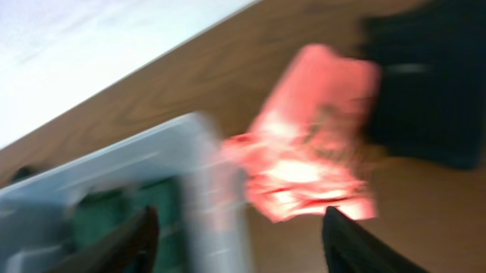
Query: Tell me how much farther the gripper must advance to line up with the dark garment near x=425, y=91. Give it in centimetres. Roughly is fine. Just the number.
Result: 22
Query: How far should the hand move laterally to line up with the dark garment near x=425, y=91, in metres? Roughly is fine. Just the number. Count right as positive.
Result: 0.22
